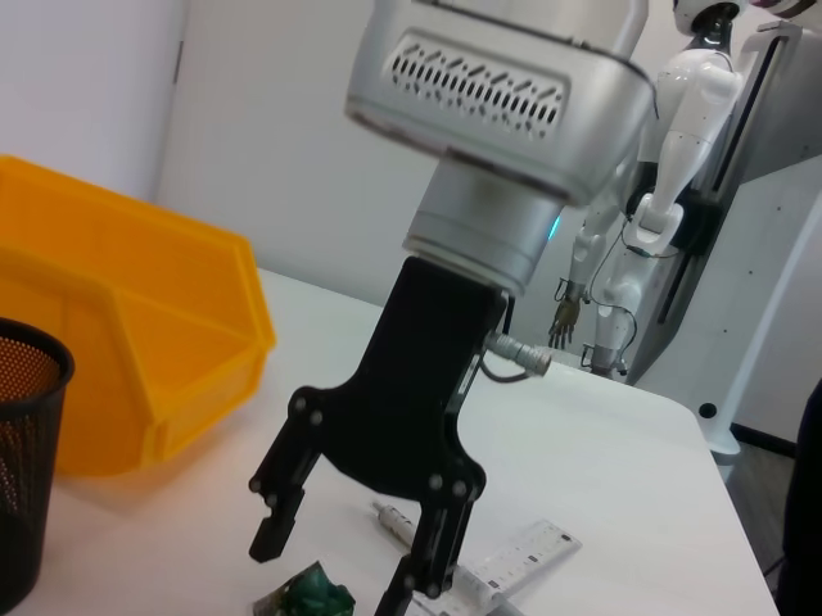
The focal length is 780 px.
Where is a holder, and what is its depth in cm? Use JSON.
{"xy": [19, 449], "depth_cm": 30.2}
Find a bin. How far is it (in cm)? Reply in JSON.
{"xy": [130, 348], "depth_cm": 38.0}
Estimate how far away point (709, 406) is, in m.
2.064
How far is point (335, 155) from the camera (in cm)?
83.2
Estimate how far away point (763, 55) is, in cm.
185.9
